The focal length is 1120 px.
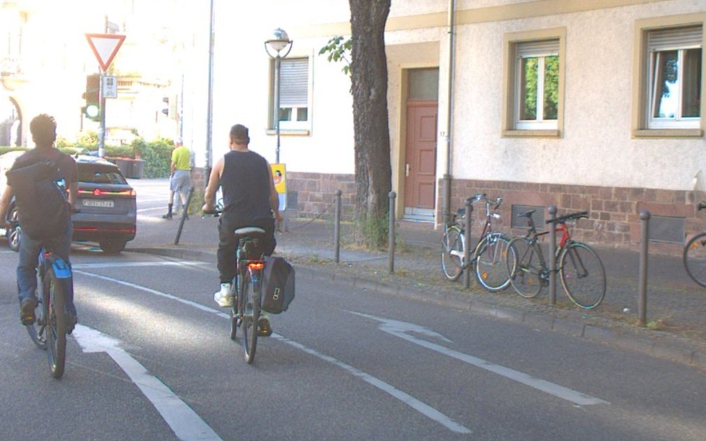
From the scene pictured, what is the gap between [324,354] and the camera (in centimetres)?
890

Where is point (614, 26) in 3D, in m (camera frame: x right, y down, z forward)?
(4.29, -3.03, 18.31)

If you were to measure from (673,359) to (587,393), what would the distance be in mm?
2042

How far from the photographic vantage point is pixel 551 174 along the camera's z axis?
19482 millimetres

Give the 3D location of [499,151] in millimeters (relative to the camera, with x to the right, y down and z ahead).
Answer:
(2682, -1201, 20460)

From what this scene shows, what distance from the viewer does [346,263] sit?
16002 mm

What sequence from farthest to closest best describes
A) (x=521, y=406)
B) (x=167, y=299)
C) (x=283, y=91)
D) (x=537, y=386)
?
(x=283, y=91) → (x=167, y=299) → (x=537, y=386) → (x=521, y=406)

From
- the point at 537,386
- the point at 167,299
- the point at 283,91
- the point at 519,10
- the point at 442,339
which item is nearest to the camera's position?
the point at 537,386

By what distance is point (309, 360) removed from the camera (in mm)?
8692

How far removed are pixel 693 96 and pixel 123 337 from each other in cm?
1130

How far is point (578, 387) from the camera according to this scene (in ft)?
26.3

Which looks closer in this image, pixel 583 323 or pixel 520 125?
pixel 583 323

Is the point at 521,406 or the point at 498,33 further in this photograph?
the point at 498,33

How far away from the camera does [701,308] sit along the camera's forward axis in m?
11.5

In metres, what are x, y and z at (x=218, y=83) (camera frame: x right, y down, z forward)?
(-3.17, -3.06, 26.17)

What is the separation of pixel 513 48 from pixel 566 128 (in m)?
1.98

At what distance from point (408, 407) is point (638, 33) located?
40.0 ft

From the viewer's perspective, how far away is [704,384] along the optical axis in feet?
27.0

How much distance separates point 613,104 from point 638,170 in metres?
1.14

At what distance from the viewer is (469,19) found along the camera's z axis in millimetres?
20966

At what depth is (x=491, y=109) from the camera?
67.7 feet

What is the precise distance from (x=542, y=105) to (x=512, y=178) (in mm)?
1361

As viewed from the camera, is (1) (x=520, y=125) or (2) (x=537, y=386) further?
(1) (x=520, y=125)
